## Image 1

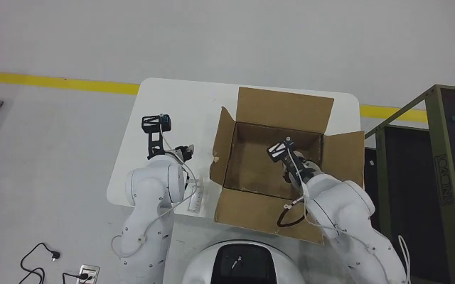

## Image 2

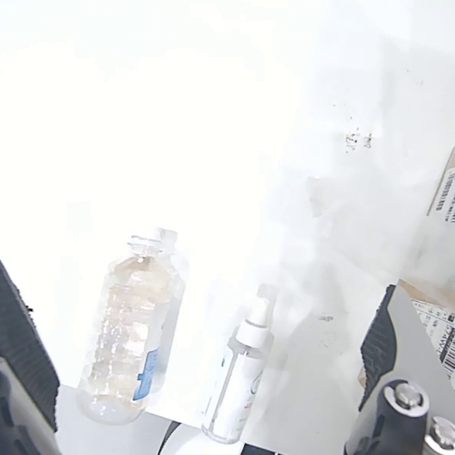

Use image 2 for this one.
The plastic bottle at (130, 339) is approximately 6.8 cm in width.
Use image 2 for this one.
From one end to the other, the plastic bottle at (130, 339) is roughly 18.1 cm.
